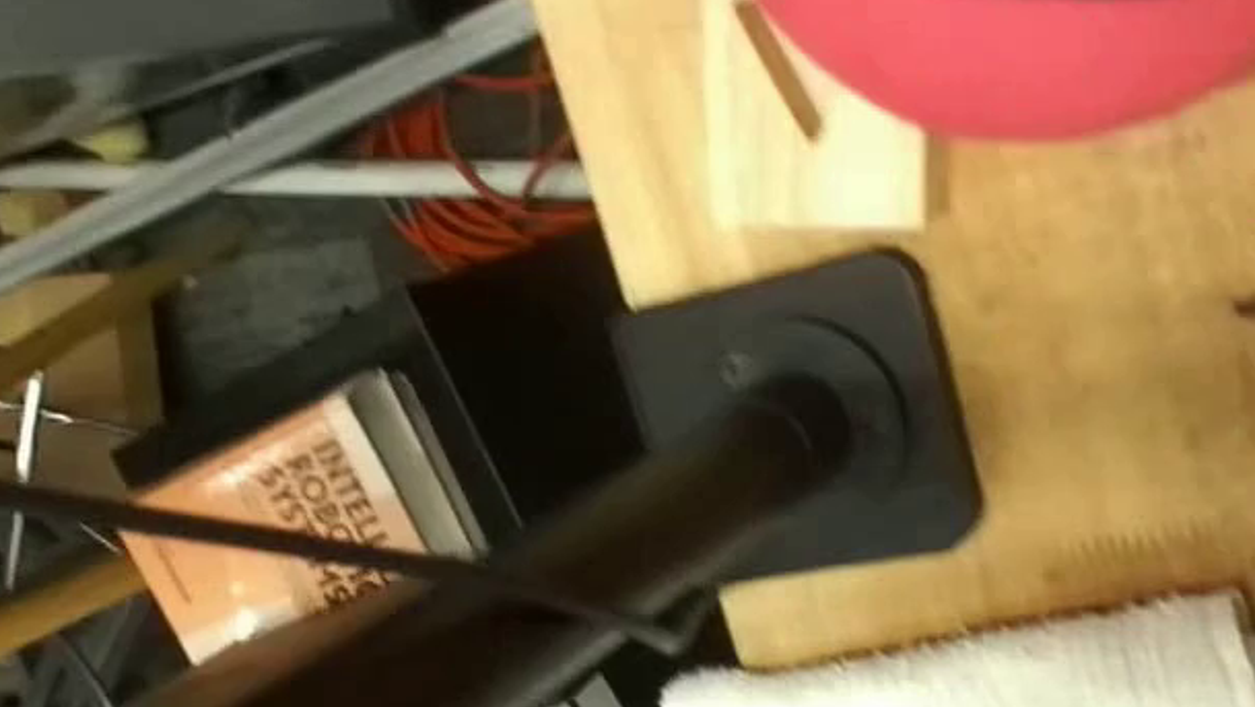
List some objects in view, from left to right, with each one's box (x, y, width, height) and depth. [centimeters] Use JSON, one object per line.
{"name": "orange book", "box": [126, 373, 299, 291], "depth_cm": 92.0}
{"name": "orange cable", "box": [359, 49, 234, 223], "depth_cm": 140.5}

